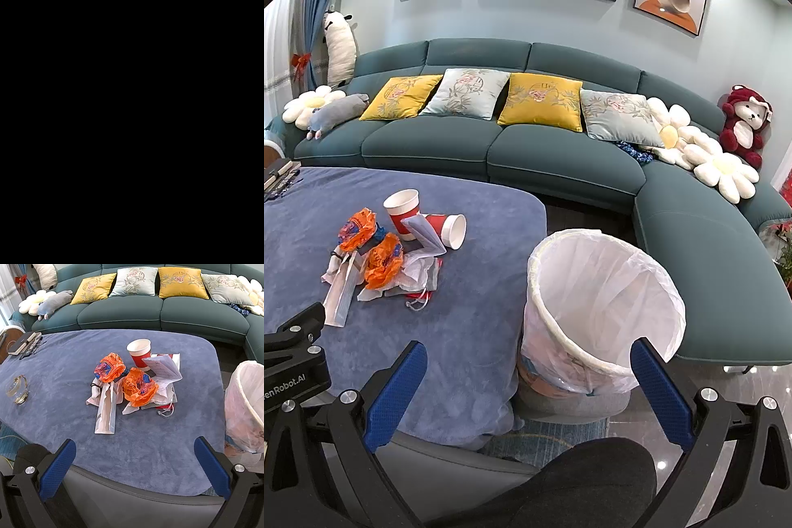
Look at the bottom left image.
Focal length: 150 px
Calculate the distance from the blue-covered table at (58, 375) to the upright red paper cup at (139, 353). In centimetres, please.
33.8
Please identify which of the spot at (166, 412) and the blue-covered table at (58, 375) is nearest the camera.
spot at (166, 412)
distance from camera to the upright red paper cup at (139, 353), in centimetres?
39.5
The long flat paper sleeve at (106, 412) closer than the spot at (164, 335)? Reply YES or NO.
YES
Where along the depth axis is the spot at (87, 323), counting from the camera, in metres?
1.079
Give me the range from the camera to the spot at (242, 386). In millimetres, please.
384
